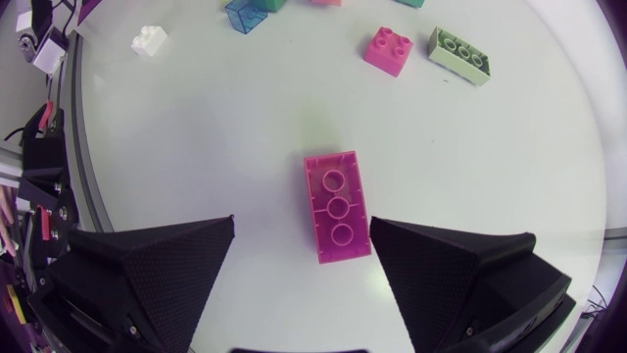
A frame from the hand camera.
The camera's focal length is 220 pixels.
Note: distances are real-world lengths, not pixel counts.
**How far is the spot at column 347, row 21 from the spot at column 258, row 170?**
About 16.0 cm, straight-line.

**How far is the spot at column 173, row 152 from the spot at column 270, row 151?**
About 8.3 cm, straight-line.

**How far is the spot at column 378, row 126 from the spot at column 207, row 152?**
About 13.0 cm, straight-line.

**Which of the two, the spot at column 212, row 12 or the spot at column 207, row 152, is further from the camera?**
That would be the spot at column 212, row 12.

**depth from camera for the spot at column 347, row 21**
I'd say 17.8 cm.

